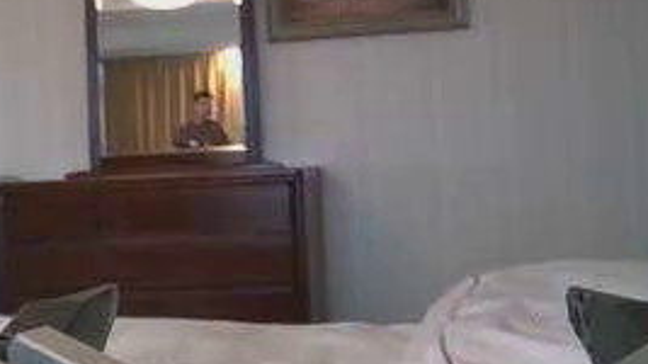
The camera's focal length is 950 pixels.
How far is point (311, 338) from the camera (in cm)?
162.0
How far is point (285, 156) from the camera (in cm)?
367.7
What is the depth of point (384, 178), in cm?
361.6
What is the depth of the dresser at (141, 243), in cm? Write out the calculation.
Actual size ≈ 112.8 cm
Edge pixels: (1, 243), (319, 243)
Size in the image = 319 - 1 = 318 px
Distance from the camera = focal length · actual size / size in the image = 950 · 112.8 / 318 = 337.0 cm
